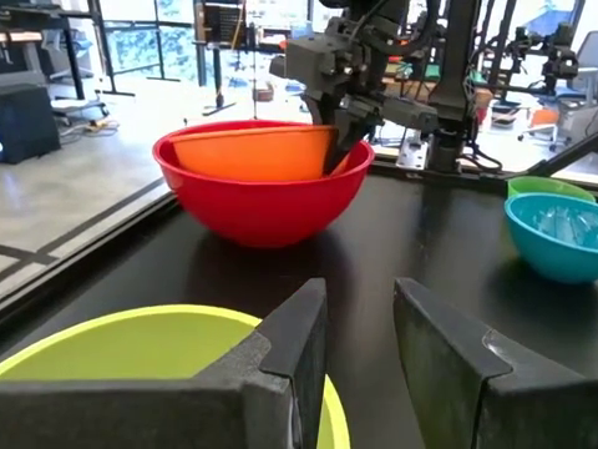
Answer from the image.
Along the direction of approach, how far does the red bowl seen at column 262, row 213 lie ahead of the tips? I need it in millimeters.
Something like 282 millimeters.
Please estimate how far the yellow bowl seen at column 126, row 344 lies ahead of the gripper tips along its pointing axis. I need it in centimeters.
Around 13 centimeters to go.
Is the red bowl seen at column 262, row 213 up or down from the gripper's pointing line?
It's down in the gripper's frame.
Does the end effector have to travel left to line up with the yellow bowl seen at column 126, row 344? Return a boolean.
True
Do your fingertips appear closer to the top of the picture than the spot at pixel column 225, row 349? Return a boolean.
True.
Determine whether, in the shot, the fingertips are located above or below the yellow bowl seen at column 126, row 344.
In the shot, the fingertips are above the yellow bowl seen at column 126, row 344.
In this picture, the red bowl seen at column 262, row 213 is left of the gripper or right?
Left, judging by the image.
